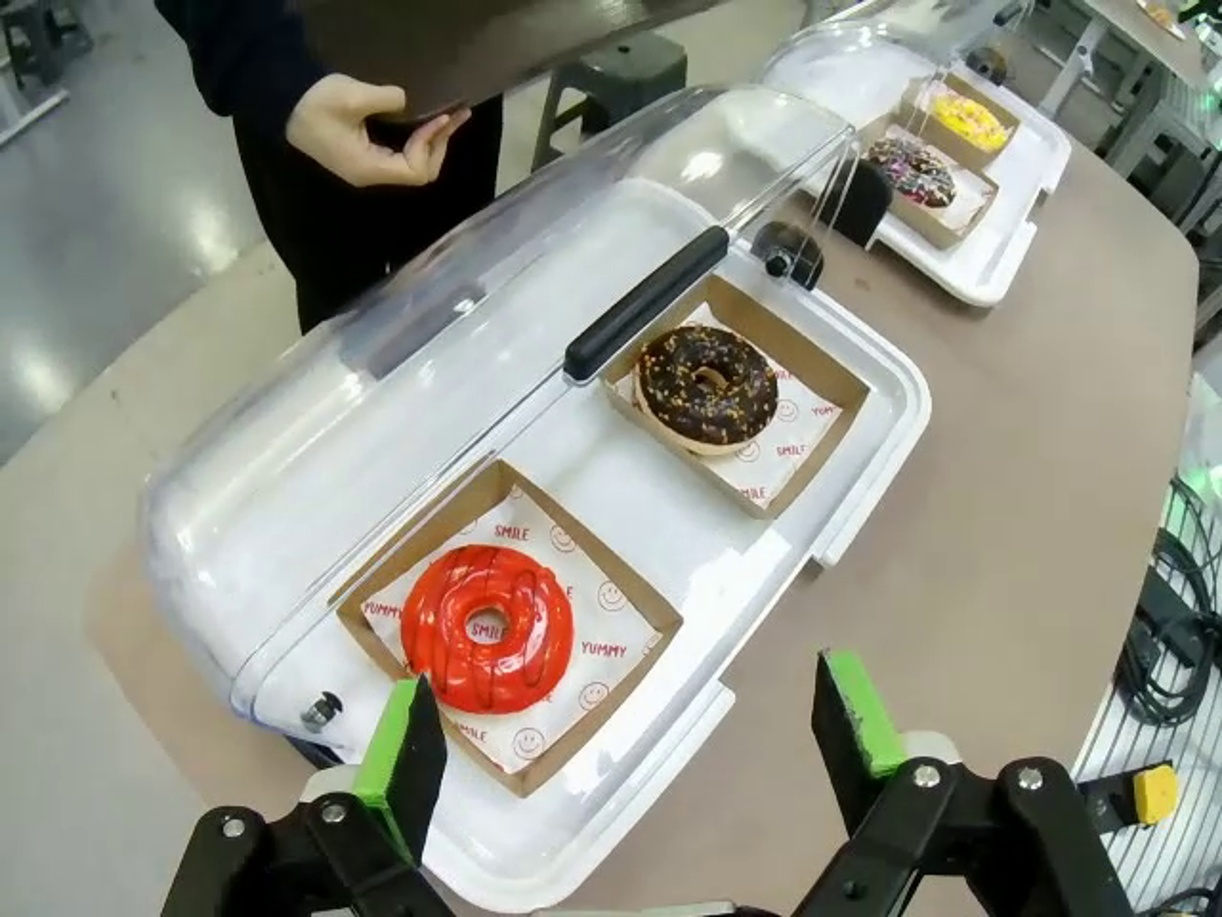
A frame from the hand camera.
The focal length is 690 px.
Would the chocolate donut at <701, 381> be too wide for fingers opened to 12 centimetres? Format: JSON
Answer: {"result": false}
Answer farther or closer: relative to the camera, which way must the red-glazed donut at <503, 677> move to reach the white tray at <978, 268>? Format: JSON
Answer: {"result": "farther"}
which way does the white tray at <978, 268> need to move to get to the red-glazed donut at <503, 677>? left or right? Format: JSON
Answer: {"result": "left"}
